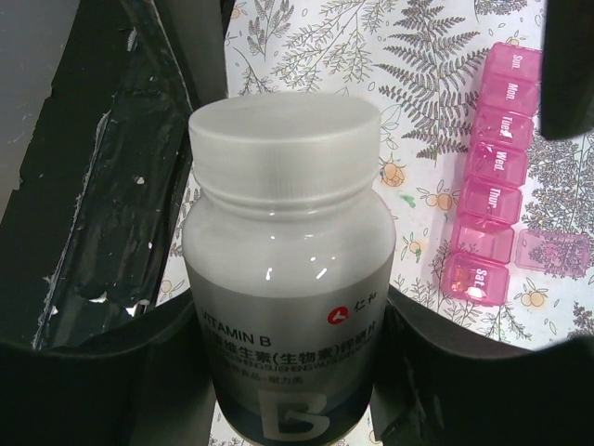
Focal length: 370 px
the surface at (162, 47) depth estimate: 7.1 centimetres
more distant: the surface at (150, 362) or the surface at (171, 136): the surface at (171, 136)
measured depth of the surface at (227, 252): 7.2 centimetres
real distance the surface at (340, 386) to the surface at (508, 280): 20.1 centimetres
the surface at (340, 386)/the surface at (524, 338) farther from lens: the surface at (524, 338)
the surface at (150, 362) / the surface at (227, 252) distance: 2.5 centimetres
